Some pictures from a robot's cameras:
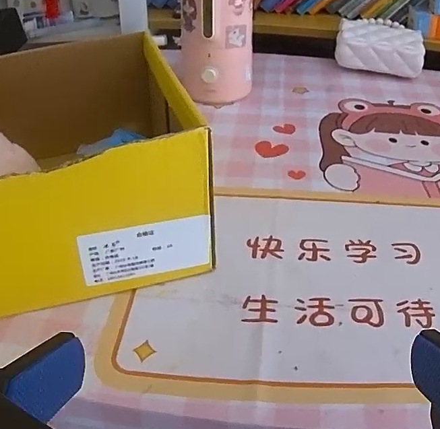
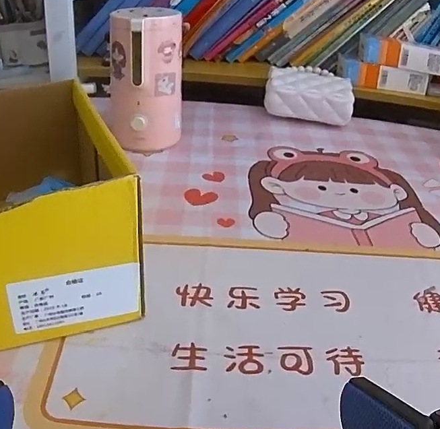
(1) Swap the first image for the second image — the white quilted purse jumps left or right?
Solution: left
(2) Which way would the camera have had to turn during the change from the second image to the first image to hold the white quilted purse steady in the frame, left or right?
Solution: right
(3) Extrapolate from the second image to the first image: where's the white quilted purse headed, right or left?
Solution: right
